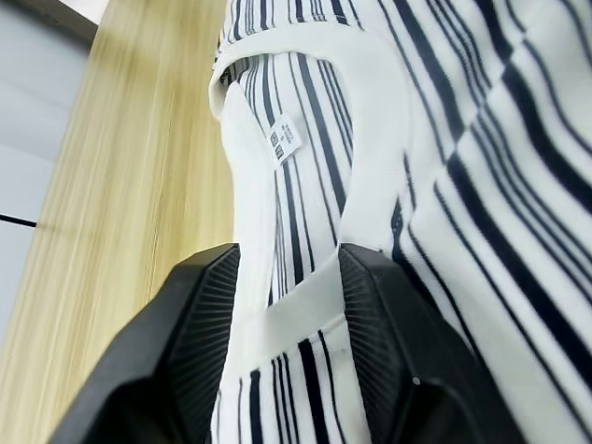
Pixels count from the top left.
Tell me the distance from the camera to the surface at x=215, y=71. Roughly is fine.
=> ~7 inches.
Is the surface at x=406, y=298 at a shallower depth than the surface at x=308, y=91?
=> Yes.
Tell me the distance from the camera to the surface at x=338, y=247. Roughly is fine.
=> ~4 inches.
Give me the range from the camera to the surface at x=282, y=117. Roughly is fine.
=> ~6 inches.
Distance of the surface at x=375, y=11 from the lens? Roughly is fine.
=> ~5 inches.
Report the depth value at the surface at x=347, y=19. Roughly is fine.
=> ~6 inches.
